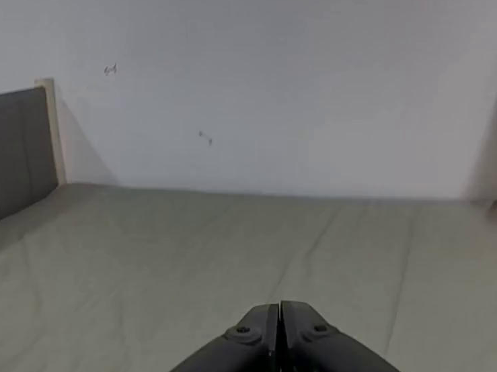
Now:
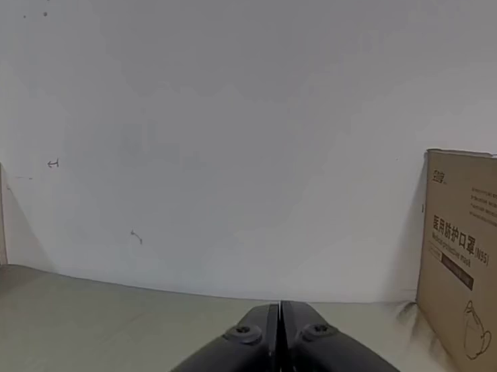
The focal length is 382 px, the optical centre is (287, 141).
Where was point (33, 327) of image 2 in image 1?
[98, 240]
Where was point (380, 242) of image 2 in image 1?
[466, 134]
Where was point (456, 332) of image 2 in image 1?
out of view
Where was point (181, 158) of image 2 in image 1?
[251, 48]
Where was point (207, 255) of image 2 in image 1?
[282, 152]
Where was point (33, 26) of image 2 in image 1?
out of view
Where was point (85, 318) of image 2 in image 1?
[154, 226]
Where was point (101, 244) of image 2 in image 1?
[167, 150]
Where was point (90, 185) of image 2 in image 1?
[152, 87]
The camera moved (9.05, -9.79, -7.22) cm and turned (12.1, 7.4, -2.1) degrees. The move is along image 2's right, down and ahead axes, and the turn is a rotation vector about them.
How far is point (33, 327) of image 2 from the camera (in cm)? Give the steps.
In image 1: (98, 240)
Lens distortion: too large to triangulate
Depth ≈ 76.0 cm
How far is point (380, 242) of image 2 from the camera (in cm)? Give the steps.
In image 1: (466, 134)
Lens distortion: too large to triangulate
Depth ≈ 115.1 cm
